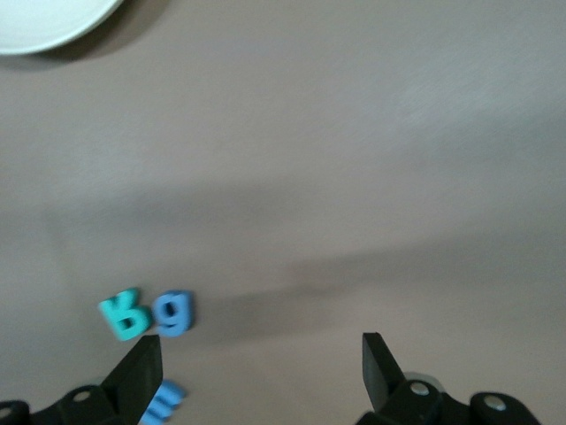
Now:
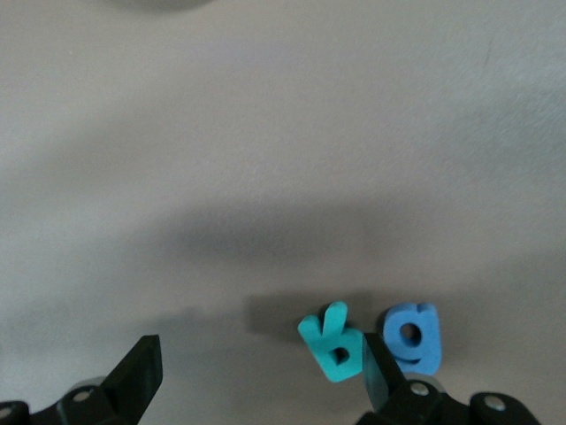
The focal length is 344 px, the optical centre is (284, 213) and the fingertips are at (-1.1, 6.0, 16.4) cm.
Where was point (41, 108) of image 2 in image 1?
out of view
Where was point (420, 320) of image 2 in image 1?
[176, 300]
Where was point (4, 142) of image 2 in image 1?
out of view
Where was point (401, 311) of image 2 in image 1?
[165, 294]
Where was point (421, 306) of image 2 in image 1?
[178, 292]
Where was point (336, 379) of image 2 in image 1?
[124, 338]
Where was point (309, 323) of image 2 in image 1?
[107, 302]
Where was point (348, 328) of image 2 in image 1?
[137, 305]
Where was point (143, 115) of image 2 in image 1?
out of view
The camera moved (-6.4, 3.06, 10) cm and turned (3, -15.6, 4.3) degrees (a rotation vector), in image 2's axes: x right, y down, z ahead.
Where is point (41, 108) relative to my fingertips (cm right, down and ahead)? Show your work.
Same point in image 1: out of view, so can't triangulate
Estimated depth ≈ 21.6 cm
Right of the camera ≈ -15.5 cm
Down from the camera ≈ -6.7 cm
Offset = (right, down, depth) - fingertips = (-15.5, -6.7, 21.6) - (-1.1, 6.0, 16.4) = (-14.4, -12.7, 5.2) cm
If I closed now, would that point be between the fingertips? no
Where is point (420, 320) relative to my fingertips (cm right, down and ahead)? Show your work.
Same point in image 1: (176, 300)
Lens distortion: small
Without the rotation = (176, 300) rotated by (-3, 15.6, -4.3) degrees = (279, 319)
Disparity in x = 279 - 420 = -141 px
Pixels from centre = 279 - 284 = -5 px
Depth = (focal length * move right - pixels from centre * move ahead) / disparity = (344 * (-6.4) - (-5) * 10) / (-141) = (-2201.6 - (-50)) / (-141) = -2151.6 / (-141) = 15.3 cm
Right of the camera = (x - centre x) * depth / focal length = (420 - 284) * 15.3 / 344 = 6.0 cm
Down from the camera = (y - centre y) * depth / focal length = (320 - 213) * 15.3 / 344 = 4.8 cm
Offset = (right, down, depth) - fingertips = (6.0, 4.8, 15.3) - (-1.1, 6.0, 16.4) = (7.1, -1.2, -1.1) cm
If I closed now, would that point be between the fingertips? no
